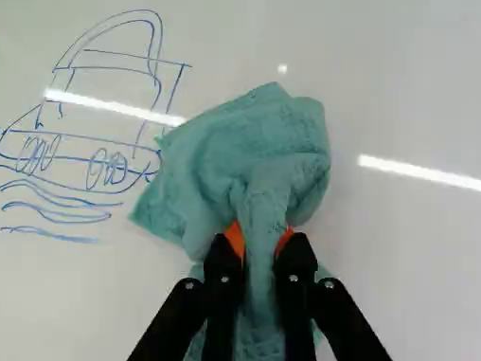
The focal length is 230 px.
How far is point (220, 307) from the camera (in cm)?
11.0
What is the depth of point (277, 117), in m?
0.160
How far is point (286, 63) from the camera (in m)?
0.243
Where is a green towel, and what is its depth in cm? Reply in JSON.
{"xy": [195, 194], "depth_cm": 16.6}
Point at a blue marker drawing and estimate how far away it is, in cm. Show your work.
Position in the image: (66, 155)
Edges: (5, 231), (160, 55)
Size in the image = sqrt((160 - 5)**2 + (231 - 55)**2) = 235 px
True size ~ 23.4 cm
Depth = focal length * true size / size in the image = 230 * 23.4 / 235 = 22.9 cm
